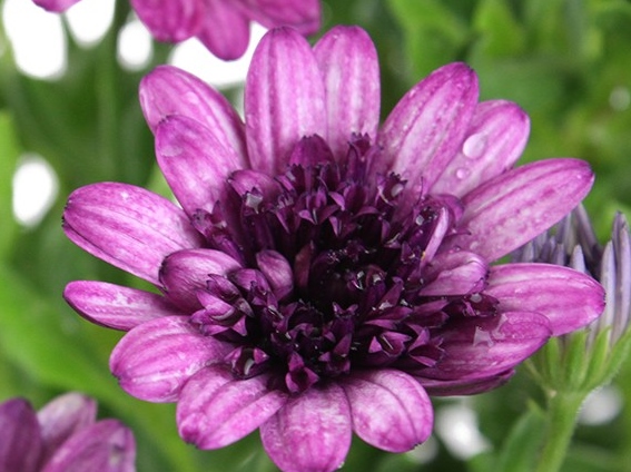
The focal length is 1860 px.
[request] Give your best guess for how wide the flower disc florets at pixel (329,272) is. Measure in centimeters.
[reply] approximately 2.5 centimeters
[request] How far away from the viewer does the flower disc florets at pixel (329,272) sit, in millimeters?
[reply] approximately 173 millimeters
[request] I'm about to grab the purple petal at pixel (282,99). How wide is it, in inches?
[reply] approximately 0.3 inches
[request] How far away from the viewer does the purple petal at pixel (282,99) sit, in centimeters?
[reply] approximately 17.3 centimeters
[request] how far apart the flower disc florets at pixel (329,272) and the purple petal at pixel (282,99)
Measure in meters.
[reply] approximately 0.017 meters
